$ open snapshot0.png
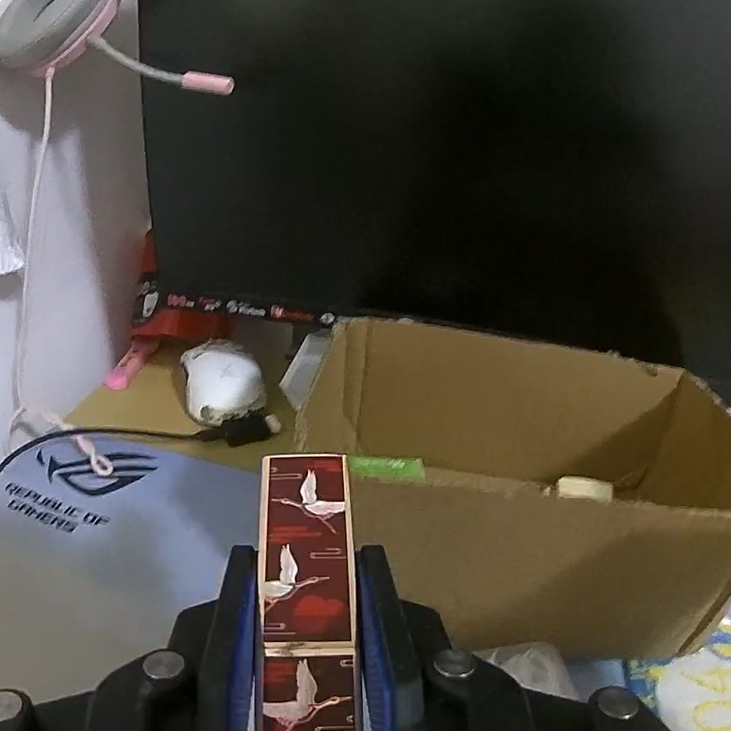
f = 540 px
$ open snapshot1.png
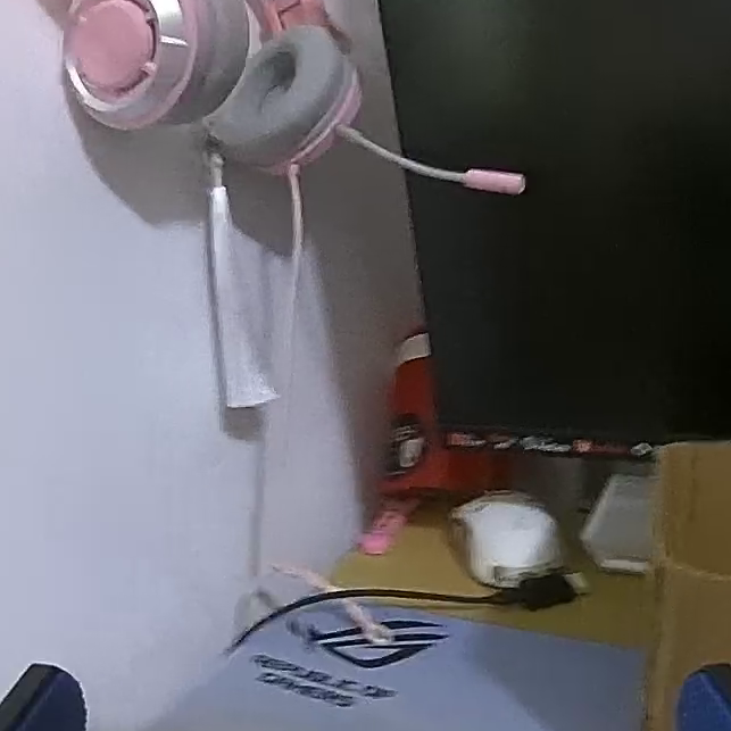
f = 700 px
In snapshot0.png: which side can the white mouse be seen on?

left

